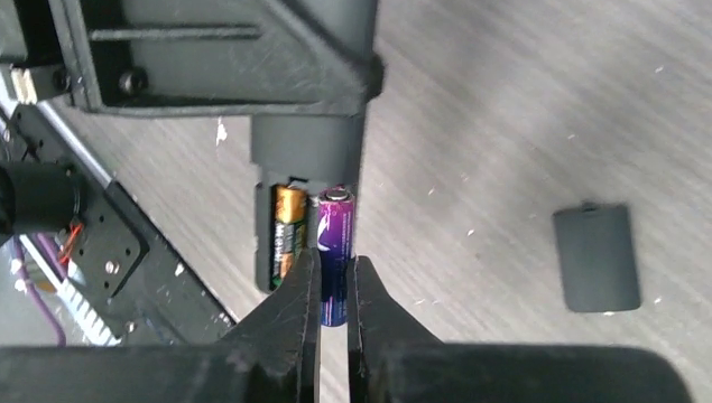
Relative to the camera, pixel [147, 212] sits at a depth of 40 cm.
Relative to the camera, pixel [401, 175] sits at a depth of 31 cm.
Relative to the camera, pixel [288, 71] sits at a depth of 14 cm.
